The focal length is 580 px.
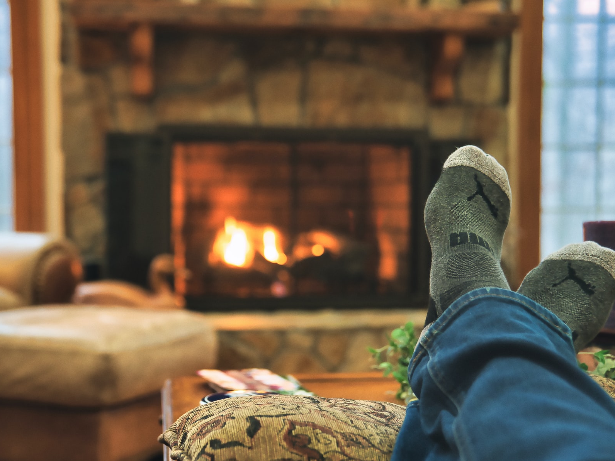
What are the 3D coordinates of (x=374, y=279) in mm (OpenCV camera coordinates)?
(262, 192, 2270)

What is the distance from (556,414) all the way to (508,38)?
2.22m

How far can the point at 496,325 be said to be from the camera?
0.42 m

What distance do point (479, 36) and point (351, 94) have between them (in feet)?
1.74

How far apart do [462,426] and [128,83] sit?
2032 mm

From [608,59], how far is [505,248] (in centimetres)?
95

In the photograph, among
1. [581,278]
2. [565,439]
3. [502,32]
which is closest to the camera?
[565,439]

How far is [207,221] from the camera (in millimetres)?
2202

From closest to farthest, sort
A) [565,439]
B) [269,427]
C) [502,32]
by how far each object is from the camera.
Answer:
[565,439] < [269,427] < [502,32]

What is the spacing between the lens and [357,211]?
2.26 m

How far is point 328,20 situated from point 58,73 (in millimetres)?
989

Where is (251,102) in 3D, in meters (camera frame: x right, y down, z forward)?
(-0.21, -0.48, 2.17)

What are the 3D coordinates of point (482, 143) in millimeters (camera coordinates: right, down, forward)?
(686, -340, 2255)

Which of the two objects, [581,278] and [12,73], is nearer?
[581,278]

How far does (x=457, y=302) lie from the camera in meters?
0.46

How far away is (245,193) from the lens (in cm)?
222

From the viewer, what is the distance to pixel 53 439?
112 cm

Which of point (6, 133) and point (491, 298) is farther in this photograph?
point (6, 133)

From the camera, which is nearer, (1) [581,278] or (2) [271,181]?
(1) [581,278]

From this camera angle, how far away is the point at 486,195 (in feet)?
2.49

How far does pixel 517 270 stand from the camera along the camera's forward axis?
238 centimetres

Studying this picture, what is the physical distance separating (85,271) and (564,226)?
194 centimetres

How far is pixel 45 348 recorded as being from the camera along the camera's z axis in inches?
43.8
